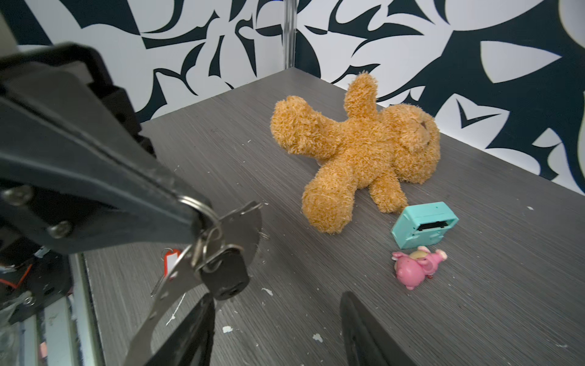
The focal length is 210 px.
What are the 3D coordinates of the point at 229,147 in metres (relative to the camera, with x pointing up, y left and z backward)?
(0.078, 0.113, -0.461)

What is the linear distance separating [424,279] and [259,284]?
22.3cm

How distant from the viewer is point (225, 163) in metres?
0.427

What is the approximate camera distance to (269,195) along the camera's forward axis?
0.370m

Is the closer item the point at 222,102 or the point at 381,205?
the point at 381,205

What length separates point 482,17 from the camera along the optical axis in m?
0.401

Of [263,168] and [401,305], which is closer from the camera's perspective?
[401,305]

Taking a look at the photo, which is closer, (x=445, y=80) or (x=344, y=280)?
(x=344, y=280)

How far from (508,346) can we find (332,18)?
757 millimetres

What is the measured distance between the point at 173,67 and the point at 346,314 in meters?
0.691

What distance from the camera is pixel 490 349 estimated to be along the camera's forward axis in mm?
228

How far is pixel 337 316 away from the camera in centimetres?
24.9

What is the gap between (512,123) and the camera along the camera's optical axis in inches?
16.96

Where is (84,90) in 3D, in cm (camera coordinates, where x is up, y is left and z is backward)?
(3.5, 7.8, -8.2)

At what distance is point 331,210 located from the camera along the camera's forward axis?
25.5 cm

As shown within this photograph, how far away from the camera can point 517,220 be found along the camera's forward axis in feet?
1.108

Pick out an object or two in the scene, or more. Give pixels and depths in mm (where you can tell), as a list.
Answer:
- black fob (226, 277)
- curved strap (244, 231)
- tabletop (474, 301): 259 mm
- keyring (202, 206)

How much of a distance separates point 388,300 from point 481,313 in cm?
11.0
